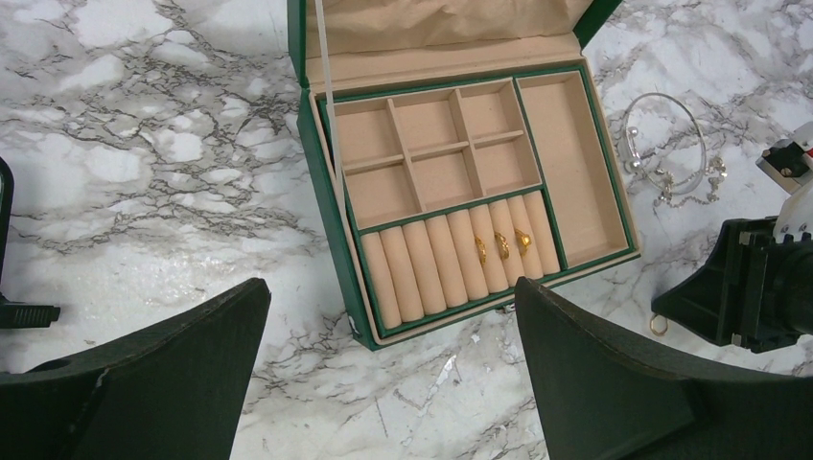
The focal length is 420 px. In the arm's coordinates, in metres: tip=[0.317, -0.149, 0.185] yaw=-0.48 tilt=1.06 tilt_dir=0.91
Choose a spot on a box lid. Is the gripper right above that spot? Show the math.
Box lid: at (452, 24)
Where the gripper would land: (329, 296)
Gap right in the image ≈ 0.062 m
Gap up in the image ≈ 0.173 m
Image right, in the arm's axes = (cos(yaw), sin(yaw)) = (cos(-0.48), sin(-0.48)) = (0.887, -0.462)
Image up, in the arm's axes = (-sin(yaw), cos(yaw)) = (0.462, 0.887)
Move = gap right × image right + gap up × image up = 0.062 × (0.887, -0.462) + 0.173 × (0.462, 0.887) = (0.135, 0.125) m
Target = tip + move = (0.317, -0.149) + (0.135, 0.125) = (0.452, -0.024) m
Length of the move = √(0.135² + 0.125²) = 0.184 m
Lined up (within 0.02 m)? 0.184 ≥ 0.02, so no
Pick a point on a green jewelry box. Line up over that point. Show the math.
Green jewelry box: at (486, 203)
Where the gripper would land: (329, 296)
Gap right in the image ≈ 0.100 m
Gap up in the image ≈ 0.065 m
Image right, in the arm's axes = (cos(yaw), sin(yaw)) = (cos(-0.48), sin(-0.48)) = (0.887, -0.462)
Image up, in the arm's axes = (-sin(yaw), cos(yaw)) = (0.462, 0.887)
Move = gap right × image right + gap up × image up = 0.100 × (0.887, -0.462) + 0.065 × (0.462, 0.887) = (0.119, 0.011) m
Target = tip + move = (0.317, -0.149) + (0.119, 0.011) = (0.436, -0.138) m
Length of the move = √(0.119² + 0.011²) = 0.120 m
Lined up before the move (within 0.02 m)? 0.120 ≥ 0.02, so no
